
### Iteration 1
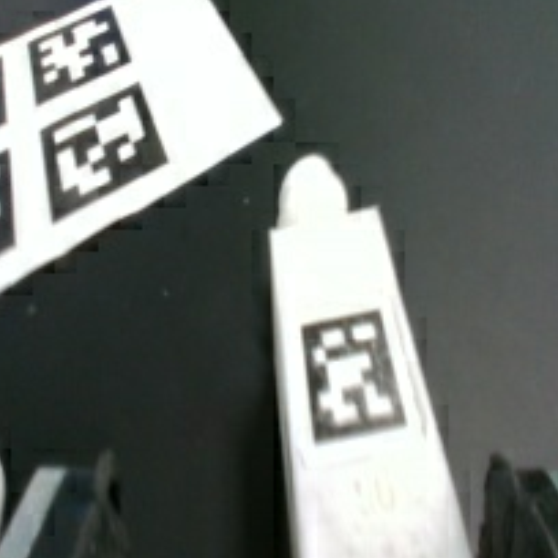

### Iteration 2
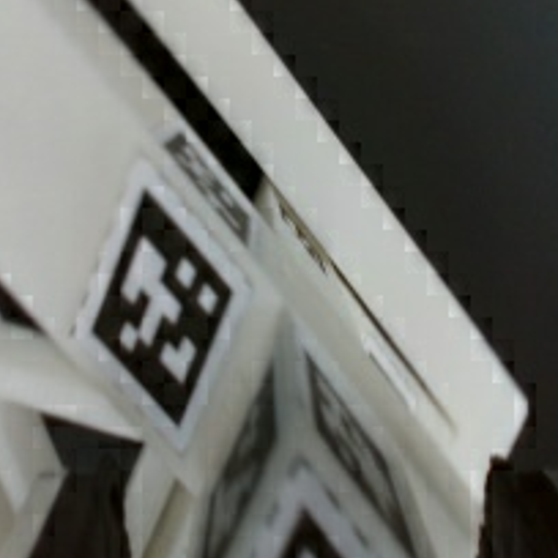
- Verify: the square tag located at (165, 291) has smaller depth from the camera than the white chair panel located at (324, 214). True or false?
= True.
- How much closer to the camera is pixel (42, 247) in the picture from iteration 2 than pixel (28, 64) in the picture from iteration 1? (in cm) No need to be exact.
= 15
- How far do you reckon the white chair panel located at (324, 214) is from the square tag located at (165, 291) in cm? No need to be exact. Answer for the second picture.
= 8
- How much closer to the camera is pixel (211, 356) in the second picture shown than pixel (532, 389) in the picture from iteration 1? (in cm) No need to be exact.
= 4
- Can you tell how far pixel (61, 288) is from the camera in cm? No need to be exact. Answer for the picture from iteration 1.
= 16
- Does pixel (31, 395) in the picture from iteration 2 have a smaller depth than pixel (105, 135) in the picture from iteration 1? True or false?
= True.
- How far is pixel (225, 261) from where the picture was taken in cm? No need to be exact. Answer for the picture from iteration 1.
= 16
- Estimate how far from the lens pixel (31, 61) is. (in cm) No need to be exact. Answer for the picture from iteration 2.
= 8
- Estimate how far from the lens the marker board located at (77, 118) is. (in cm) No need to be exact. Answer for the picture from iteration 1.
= 21
